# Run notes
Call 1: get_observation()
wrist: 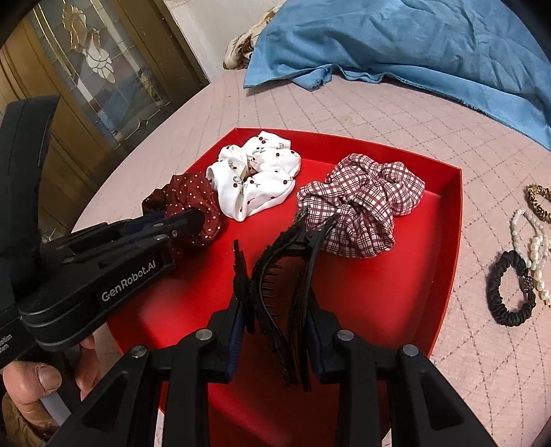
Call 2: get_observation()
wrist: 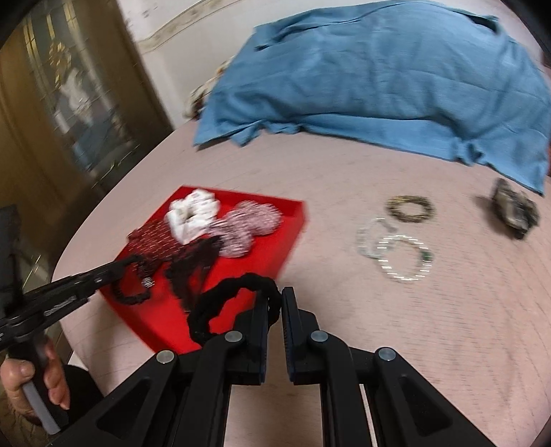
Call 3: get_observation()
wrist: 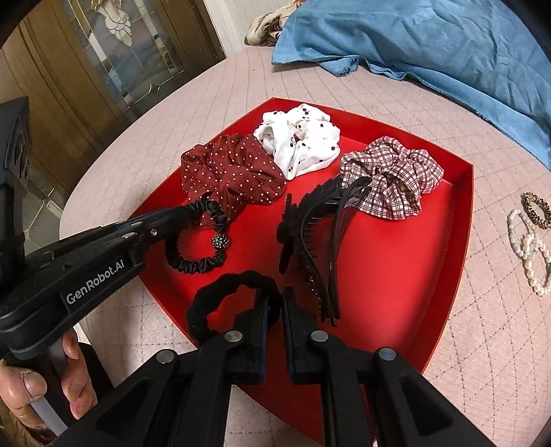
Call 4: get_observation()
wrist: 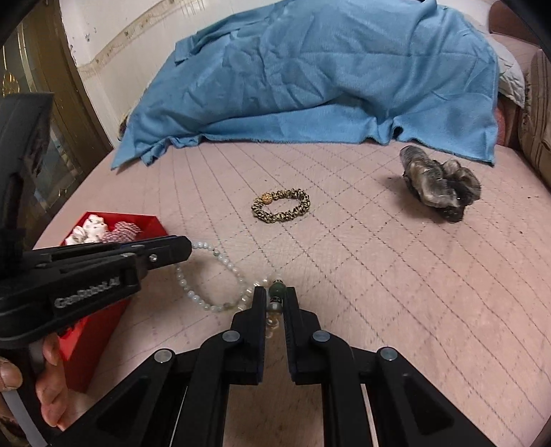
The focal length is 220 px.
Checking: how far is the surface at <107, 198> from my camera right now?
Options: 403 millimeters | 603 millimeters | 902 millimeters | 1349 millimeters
403 millimeters

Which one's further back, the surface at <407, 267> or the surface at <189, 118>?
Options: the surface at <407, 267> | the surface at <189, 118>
the surface at <189, 118>

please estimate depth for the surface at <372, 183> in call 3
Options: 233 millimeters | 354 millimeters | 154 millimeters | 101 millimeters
154 millimeters

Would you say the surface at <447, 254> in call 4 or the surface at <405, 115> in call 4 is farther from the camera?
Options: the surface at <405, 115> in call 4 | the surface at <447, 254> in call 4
the surface at <405, 115> in call 4

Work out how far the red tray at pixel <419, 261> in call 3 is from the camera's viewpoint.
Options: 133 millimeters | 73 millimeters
133 millimeters

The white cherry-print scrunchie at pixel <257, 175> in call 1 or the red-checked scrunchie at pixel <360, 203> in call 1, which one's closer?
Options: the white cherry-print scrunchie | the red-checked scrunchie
the red-checked scrunchie

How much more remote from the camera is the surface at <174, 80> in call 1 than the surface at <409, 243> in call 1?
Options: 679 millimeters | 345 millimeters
679 millimeters

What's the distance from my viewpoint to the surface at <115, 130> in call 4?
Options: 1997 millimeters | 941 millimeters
941 millimeters

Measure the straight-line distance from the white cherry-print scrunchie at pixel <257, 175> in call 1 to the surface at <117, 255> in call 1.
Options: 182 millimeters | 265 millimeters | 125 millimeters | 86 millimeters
125 millimeters

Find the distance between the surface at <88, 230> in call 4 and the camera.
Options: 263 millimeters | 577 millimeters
263 millimeters

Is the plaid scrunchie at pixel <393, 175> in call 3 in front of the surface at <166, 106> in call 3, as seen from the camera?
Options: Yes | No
Yes

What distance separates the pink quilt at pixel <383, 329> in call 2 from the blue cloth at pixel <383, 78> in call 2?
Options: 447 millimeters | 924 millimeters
447 millimeters

